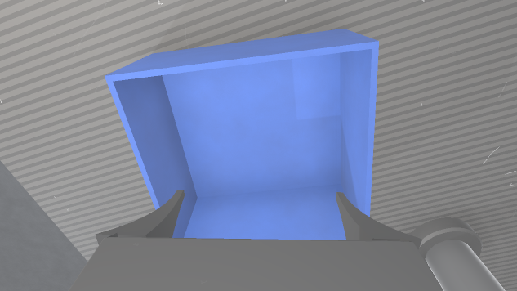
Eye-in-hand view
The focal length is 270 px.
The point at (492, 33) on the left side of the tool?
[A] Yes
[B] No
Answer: [B] No
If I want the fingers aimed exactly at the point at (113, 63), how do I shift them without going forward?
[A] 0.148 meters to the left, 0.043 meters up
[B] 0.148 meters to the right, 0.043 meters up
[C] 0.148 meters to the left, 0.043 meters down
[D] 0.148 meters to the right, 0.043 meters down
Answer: [A] 0.148 meters to the left, 0.043 meters up
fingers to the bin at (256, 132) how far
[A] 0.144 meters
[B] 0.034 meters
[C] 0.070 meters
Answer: [A] 0.144 meters
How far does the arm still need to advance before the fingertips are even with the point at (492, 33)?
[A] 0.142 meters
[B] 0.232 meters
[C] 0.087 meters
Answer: [A] 0.142 meters
